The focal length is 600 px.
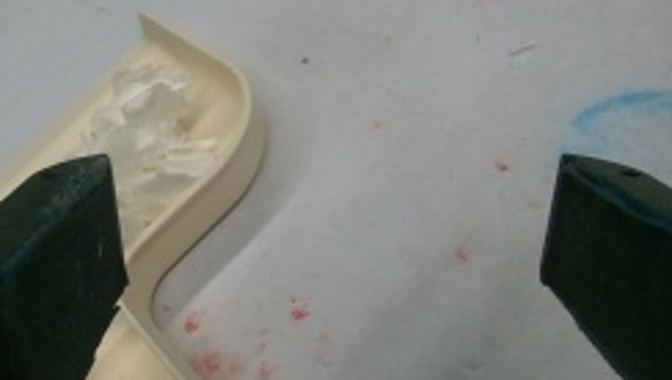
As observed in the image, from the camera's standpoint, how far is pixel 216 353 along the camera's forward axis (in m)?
0.161

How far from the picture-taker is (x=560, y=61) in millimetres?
184

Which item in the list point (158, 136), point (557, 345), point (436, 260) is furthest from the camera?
point (158, 136)

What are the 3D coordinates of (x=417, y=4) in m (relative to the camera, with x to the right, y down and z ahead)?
(0.028, -0.065, 0.217)

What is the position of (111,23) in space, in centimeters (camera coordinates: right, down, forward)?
(-10.2, -7.5, 27.0)

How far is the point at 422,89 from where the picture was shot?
194 millimetres

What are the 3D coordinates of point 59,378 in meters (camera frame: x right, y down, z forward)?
(-0.039, 0.027, 0.081)

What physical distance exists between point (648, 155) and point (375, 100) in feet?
0.263

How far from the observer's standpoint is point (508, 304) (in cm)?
14.7

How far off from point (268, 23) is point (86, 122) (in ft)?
0.264

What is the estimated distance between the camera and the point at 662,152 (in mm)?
158

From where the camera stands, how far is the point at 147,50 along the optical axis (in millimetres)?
249

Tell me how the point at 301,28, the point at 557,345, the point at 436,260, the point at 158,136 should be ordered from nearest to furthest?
the point at 557,345, the point at 436,260, the point at 158,136, the point at 301,28

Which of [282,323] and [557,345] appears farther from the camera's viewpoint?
[282,323]

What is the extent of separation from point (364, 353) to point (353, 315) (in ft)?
0.037

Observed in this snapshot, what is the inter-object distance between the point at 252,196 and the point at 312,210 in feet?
0.073

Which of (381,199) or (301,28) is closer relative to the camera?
(381,199)

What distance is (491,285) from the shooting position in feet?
0.495

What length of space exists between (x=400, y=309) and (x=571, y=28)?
10.4 centimetres

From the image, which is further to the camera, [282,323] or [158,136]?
[158,136]

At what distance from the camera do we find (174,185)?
0.178 m

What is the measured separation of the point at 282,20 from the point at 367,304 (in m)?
0.126

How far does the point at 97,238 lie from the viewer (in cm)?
9.6
